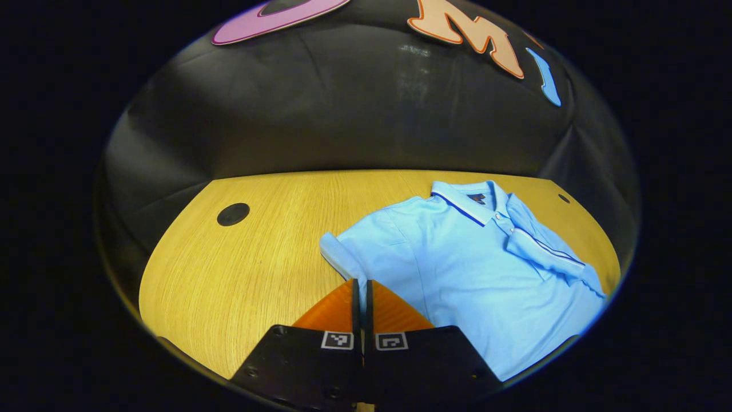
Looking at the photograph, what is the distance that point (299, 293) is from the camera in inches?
5.29

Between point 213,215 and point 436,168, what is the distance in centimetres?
41.7

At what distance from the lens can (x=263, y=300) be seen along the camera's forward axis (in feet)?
0.399

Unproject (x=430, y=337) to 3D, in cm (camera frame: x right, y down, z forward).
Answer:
(2.9, 6.5, 6.0)

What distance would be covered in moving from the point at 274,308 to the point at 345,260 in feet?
0.264

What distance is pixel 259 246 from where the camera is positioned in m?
0.172

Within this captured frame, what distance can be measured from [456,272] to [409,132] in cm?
26.6

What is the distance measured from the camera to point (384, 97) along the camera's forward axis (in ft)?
0.807

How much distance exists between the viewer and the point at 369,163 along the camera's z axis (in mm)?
329

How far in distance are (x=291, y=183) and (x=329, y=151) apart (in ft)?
0.301

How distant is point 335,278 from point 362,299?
46mm

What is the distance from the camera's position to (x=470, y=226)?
8.51 inches

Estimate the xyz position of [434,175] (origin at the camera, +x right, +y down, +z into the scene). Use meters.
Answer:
(0.135, -0.078, 0.340)

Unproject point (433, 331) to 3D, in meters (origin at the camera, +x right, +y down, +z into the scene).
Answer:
(0.032, 0.064, 0.064)

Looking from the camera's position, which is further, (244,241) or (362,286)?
(244,241)

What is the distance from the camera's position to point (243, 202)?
0.235 m

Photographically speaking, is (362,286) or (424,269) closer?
(362,286)

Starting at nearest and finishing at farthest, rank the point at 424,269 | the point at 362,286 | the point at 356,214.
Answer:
the point at 362,286
the point at 424,269
the point at 356,214

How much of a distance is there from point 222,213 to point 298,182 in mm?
140

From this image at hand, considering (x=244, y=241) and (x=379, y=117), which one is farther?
(x=379, y=117)

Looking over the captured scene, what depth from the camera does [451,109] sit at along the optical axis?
0.267m

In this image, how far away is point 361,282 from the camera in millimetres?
136

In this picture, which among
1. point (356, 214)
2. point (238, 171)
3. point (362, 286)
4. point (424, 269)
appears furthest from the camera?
point (238, 171)
